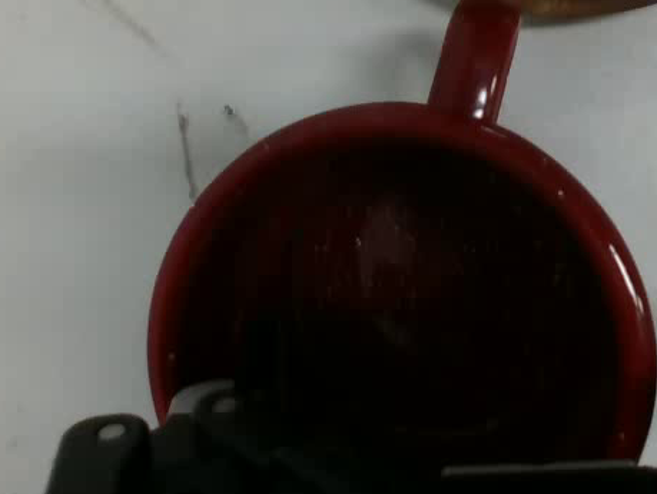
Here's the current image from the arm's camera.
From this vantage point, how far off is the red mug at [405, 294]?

8.9 in

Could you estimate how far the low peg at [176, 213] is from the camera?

I don't see a low peg.

